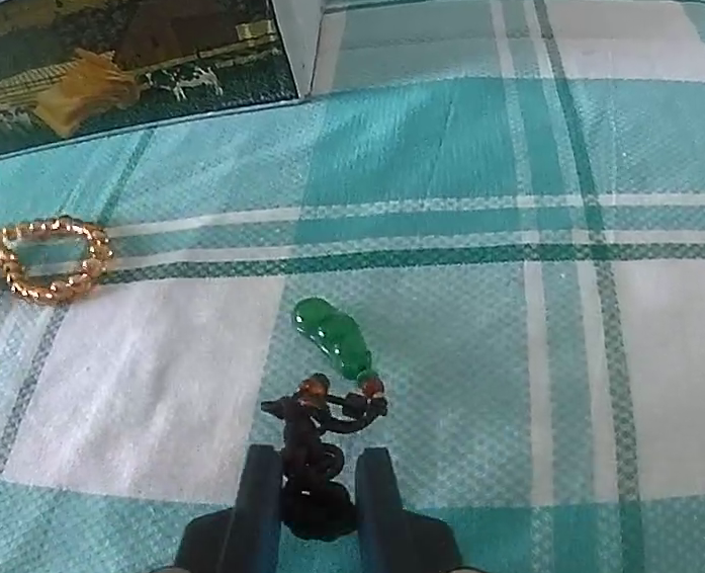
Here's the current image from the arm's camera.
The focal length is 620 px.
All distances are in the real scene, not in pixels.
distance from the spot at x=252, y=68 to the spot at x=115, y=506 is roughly 0.17 m
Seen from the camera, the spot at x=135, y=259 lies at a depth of 0.21 m.
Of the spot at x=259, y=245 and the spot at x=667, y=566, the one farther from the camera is the spot at x=259, y=245.
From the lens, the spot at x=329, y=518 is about 0.12 m away.
